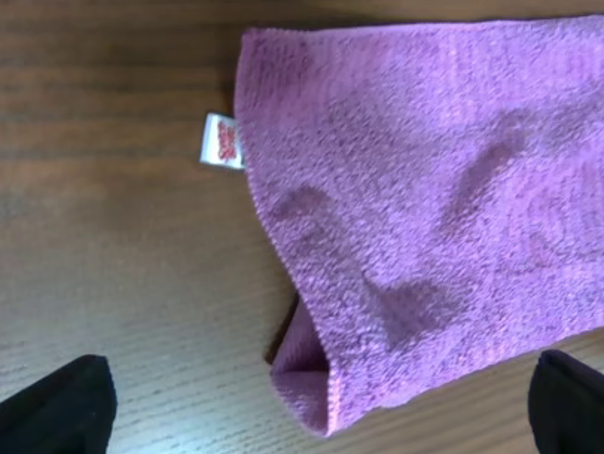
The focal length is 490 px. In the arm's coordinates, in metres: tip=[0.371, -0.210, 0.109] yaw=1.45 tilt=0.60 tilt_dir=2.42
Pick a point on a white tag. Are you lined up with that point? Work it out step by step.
White tag: pixel (222, 151)
Going straight down, the gripper lands at: (213, 291)
Gap right in the image ≈ 0.003 m
Gap up in the image ≈ 0.059 m
Image right, in the arm's axes = (cos(yaw), sin(yaw)) = (cos(1.45), sin(1.45)) = (0.121, 0.993)
Image up, in the arm's axes = (-sin(yaw), cos(yaw)) = (-0.993, 0.121)
Move = gap right · image right + gap up · image up = 0.003 · (0.121, 0.993) + 0.059 · (-0.993, 0.121) = (-0.058, 0.010) m
Target = tip + move = (0.371, -0.210) + (-0.058, 0.010) = (0.313, -0.200) m
Length of the move = √((-0.058)² + 0.010²) = 0.059 m
Lined up (within 0.02 m)? 0.059 ≥ 0.02, so no
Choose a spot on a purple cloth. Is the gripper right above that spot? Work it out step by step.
Purple cloth: pixel (499, 201)
Going straight down, the gripper lands at: (213, 291)
Gap right in the image ≈ 0.133 m
Gap up in the image ≈ 0.039 m
Image right, in the arm's axes = (cos(yaw), sin(yaw)) = (cos(1.45), sin(1.45)) = (0.121, 0.993)
Image up, in the arm's axes = (-sin(yaw), cos(yaw)) = (-0.993, 0.121)
Move = gap right · image right + gap up · image up = 0.133 · (0.121, 0.993) + 0.039 · (-0.993, 0.121) = (-0.023, 0.137) m
Target = tip + move = (0.371, -0.210) + (-0.023, 0.137) = (0.348, -0.073) m
Length of the move = √((-0.023)² + 0.137²) = 0.139 m
Lined up (within 0.02 m)? 0.139 ≥ 0.02, so no
